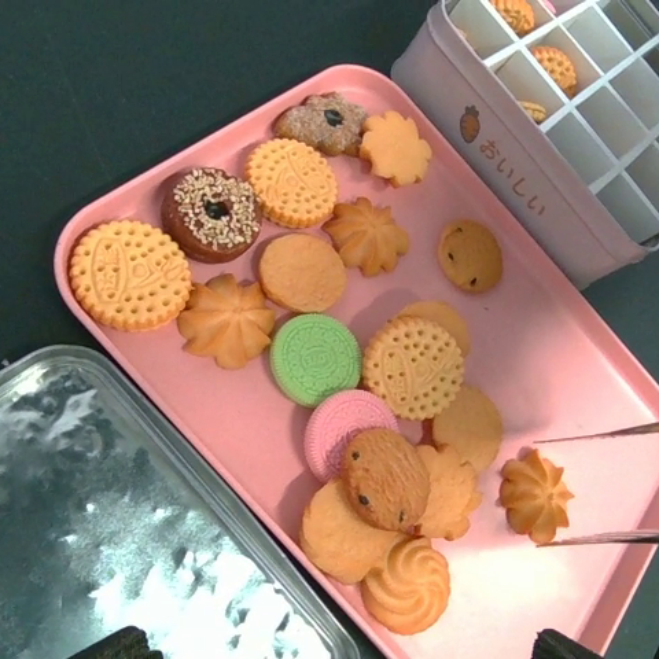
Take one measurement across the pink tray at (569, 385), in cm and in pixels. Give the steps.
Real size ≈ 30.5 cm
Opposite edges: (189, 147), (615, 626)
Size in the image = √((615 − 189)² + (626 − 147)²) = 641 px
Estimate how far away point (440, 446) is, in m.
0.28
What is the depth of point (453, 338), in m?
0.29
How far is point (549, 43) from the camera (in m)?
0.36
